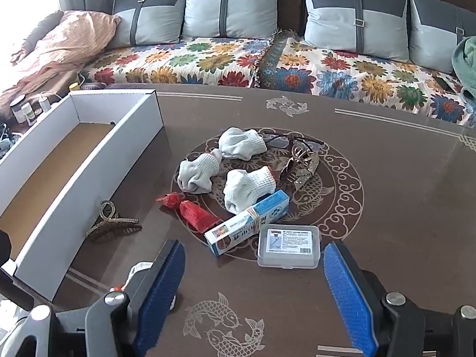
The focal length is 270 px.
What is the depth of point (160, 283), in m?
0.090
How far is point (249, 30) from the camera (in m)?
1.302
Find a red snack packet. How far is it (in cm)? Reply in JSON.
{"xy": [199, 219], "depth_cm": 42.2}
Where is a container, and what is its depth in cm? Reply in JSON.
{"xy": [290, 247], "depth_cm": 37.5}
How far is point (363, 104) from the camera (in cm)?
71.3
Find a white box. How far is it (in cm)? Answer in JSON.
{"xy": [41, 263], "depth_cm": 31.2}
